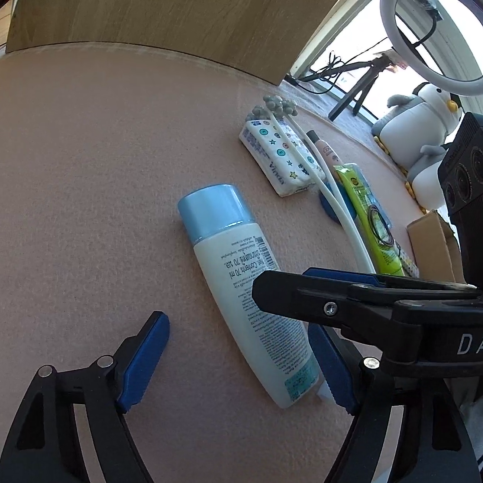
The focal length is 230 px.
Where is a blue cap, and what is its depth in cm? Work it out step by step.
Location: (213, 208)
Endpoints: (183, 222), (243, 199)
Apparent span = √((243 - 183)² + (222 - 199)²) = 64 px
Physical span ≈ 3.8 cm
Depth = focal length · physical span / apparent span = 230 · 3.8 / 64 = 13.7 cm
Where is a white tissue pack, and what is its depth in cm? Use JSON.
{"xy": [273, 153], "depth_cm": 17.5}
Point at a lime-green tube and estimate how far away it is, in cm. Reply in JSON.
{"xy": [374, 232], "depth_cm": 21.0}
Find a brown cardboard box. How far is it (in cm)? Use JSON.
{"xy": [424, 229], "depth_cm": 28.0}
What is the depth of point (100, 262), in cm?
11.4
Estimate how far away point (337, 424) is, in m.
0.137
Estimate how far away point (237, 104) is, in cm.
22.9
